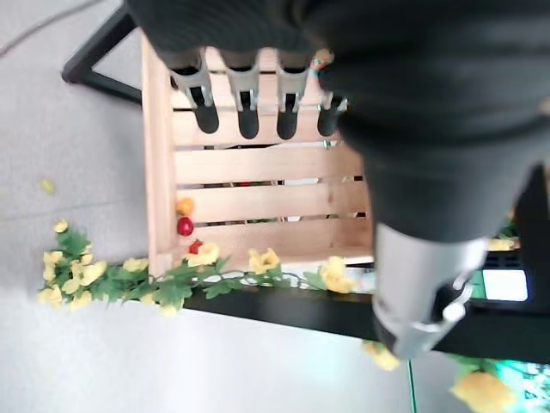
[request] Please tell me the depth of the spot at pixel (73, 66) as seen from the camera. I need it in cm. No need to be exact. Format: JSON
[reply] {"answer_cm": 65}
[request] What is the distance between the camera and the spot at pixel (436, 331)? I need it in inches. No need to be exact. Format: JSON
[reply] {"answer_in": 5}
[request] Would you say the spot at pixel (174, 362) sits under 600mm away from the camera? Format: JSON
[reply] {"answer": false}
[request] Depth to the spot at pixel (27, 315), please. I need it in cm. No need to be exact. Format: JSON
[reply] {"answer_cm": 62}
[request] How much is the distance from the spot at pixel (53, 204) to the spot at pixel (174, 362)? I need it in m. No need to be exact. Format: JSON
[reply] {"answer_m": 0.56}
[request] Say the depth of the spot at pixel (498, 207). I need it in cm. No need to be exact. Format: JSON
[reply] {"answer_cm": 7}
